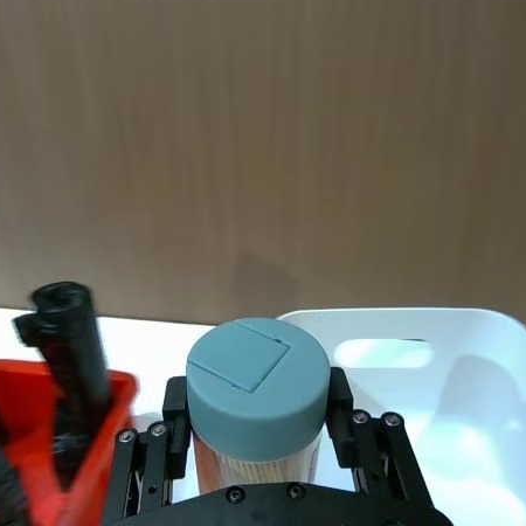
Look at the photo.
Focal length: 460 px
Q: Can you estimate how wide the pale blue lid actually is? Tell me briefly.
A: Probably around 0.042 meters.
